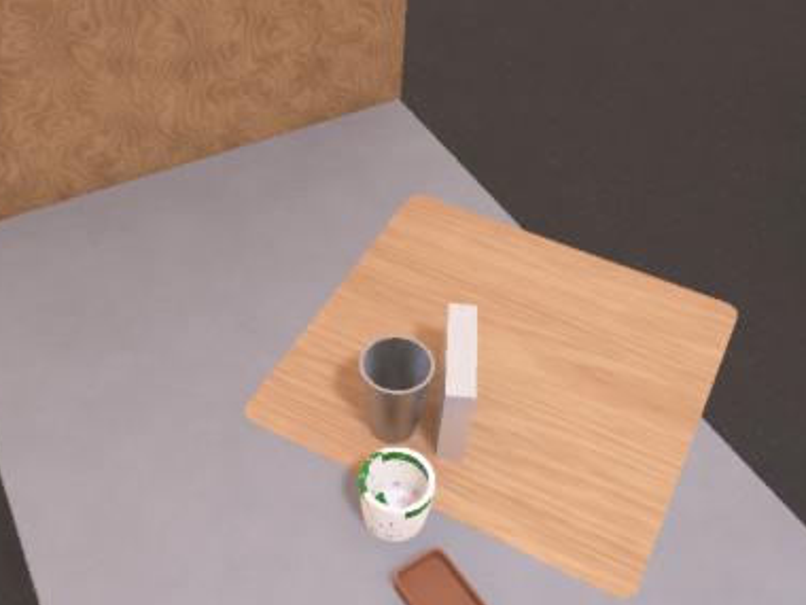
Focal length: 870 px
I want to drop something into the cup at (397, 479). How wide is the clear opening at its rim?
2.2 in
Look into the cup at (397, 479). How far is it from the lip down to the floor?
2.2 in
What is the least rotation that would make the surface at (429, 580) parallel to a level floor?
0°
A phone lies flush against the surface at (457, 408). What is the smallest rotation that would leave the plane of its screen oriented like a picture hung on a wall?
1°
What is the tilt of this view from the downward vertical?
43°
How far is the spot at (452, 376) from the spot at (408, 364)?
2.7 in
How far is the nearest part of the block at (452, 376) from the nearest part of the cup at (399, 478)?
1.6 in
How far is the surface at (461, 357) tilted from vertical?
90°
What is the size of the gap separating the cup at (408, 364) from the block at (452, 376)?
0.4 in
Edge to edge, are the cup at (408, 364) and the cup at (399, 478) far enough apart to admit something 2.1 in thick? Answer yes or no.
No
